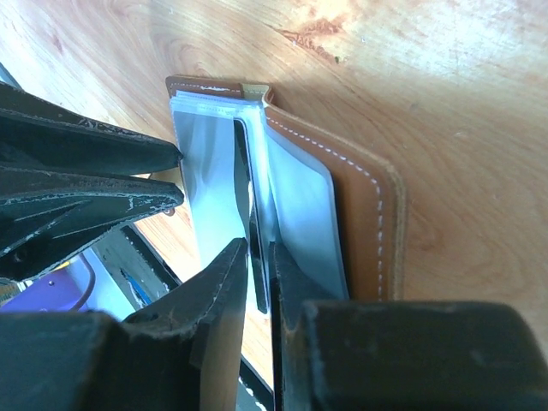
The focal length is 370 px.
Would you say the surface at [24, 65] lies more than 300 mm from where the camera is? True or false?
True
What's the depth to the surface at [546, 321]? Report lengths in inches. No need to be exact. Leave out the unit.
4
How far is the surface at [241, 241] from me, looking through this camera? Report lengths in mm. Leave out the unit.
139
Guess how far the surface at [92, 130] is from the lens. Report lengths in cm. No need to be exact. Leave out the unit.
14
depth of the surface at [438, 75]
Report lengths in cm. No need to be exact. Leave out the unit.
9
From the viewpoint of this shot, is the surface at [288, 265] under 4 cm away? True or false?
False
